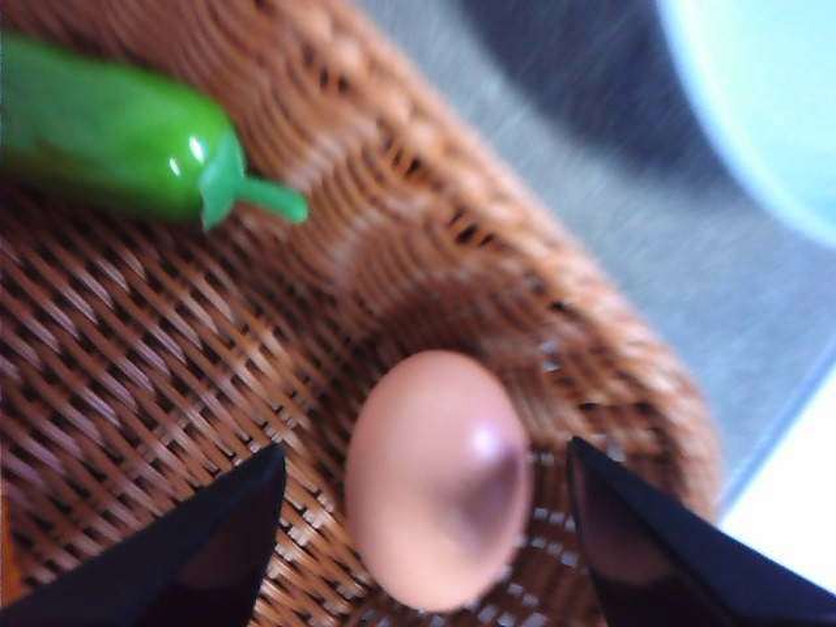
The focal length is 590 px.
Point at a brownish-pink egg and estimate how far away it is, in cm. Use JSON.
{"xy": [438, 477], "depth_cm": 13.0}
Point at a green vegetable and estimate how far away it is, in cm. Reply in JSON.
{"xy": [116, 137], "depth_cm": 11.9}
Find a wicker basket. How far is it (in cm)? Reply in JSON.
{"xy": [576, 328], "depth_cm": 13.0}
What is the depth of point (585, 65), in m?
0.20
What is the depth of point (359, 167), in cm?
13.0
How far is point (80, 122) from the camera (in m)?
0.12
